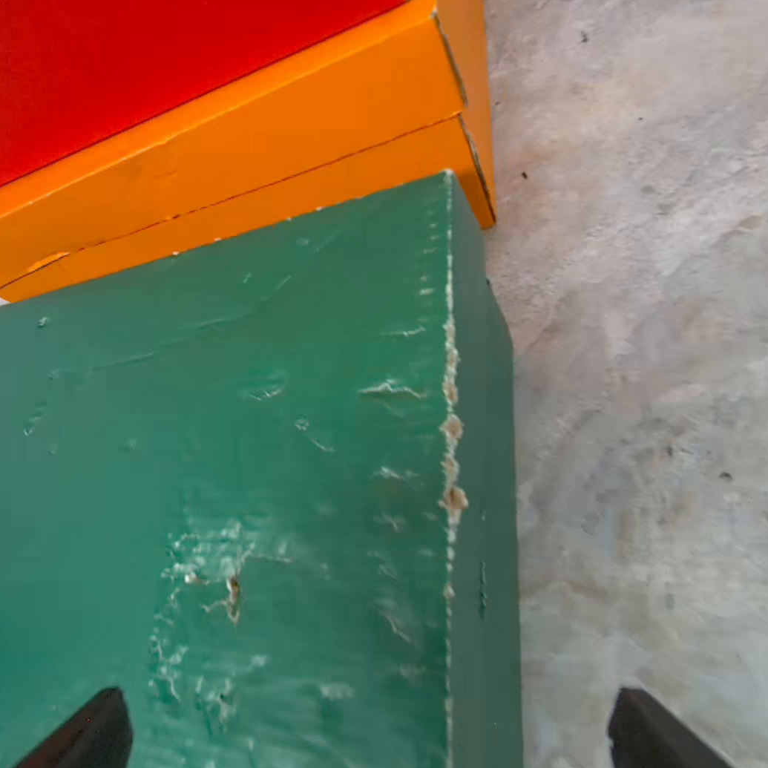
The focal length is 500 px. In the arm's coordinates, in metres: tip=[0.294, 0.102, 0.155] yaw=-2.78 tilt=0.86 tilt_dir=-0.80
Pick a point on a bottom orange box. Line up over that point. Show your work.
Bottom orange box: pixel (427, 151)
Where the gripper would land: (444, 689)
Gap right in the image ≈ -0.015 m
Gap up in the image ≈ 0.199 m
Image right, in the arm's axes = (cos(yaw), sin(yaw)) = (cos(-2.78), sin(-2.78)) = (-0.935, -0.354)
Image up, in the arm's axes = (-sin(yaw), cos(yaw)) = (0.354, -0.935)
Move = gap right * image right + gap up * image up = -0.015 * (-0.935, -0.354) + 0.199 * (0.354, -0.935) = (0.084, -0.181) m
Target = tip + move = (0.294, 0.102) + (0.084, -0.181) = (0.378, -0.079) m
Length of the move = sqrt(0.084^2 + (-0.181)^2) = 0.200 m
Lined up before moving (within 0.02 m)? 0.200 >= 0.02, so no
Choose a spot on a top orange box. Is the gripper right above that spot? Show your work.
Top orange box: pixel (392, 77)
Where the gripper would land: (444, 689)
Gap right in the image ≈ -0.014 m
Gap up in the image ≈ 0.198 m
Image right, in the arm's axes = (cos(yaw), sin(yaw)) = (cos(-2.78), sin(-2.78)) = (-0.935, -0.354)
Image up, in the arm's axes = (-sin(yaw), cos(yaw)) = (0.354, -0.935)
Move = gap right * image right + gap up * image up = -0.014 * (-0.935, -0.354) + 0.198 * (0.354, -0.935) = (0.083, -0.180) m
Target = tip + move = (0.294, 0.102) + (0.083, -0.180) = (0.377, -0.078) m
Length of the move = sqrt(0.083^2 + (-0.180)^2) = 0.198 m
Lined up (within 0.02 m)? 0.198 >= 0.02, so no
